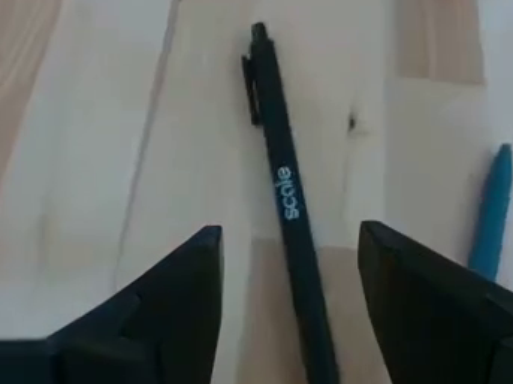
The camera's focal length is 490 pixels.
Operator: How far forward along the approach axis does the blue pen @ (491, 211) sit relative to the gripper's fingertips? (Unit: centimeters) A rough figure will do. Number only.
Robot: 6
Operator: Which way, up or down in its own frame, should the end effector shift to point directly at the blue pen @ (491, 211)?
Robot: down
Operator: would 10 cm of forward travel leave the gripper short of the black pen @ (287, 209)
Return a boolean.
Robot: false
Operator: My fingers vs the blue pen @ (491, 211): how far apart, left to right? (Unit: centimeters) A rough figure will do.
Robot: 8 right
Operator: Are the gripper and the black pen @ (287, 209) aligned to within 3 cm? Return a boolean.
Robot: true
